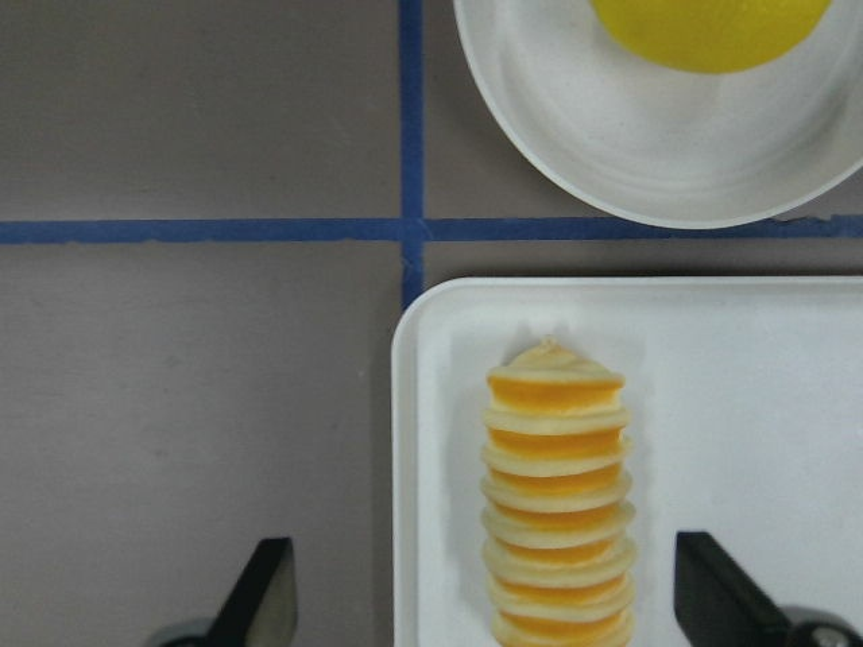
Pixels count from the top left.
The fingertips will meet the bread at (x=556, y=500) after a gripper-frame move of 3.7 centimetres right, 2.4 centimetres down and 9.2 centimetres forward.
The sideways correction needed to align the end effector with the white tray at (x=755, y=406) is 13.7 centimetres right.
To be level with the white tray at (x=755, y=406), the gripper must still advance 13.3 centimetres.
